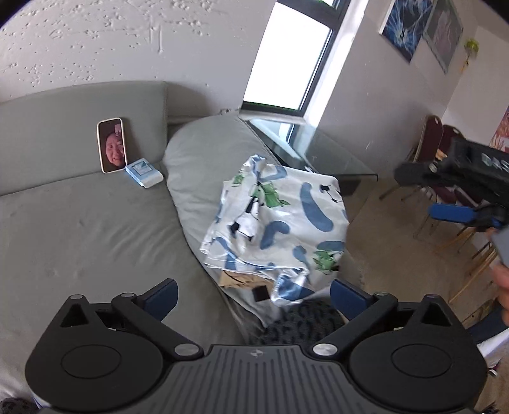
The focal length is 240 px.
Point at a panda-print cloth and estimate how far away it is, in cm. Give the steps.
Pixel: (280, 224)
Endpoints: (218, 210), (341, 254)
Size in the image = √((341 - 218)² + (254 - 210)²) = 131 px
Physical size ≈ 24.8 cm
Depth = focal length × physical size / size in the image = 240 × 24.8 / 131 = 45.4 cm
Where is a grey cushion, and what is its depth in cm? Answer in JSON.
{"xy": [67, 117], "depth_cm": 49.8}
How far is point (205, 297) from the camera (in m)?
0.419
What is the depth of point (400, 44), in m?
1.001
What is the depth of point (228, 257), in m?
0.393
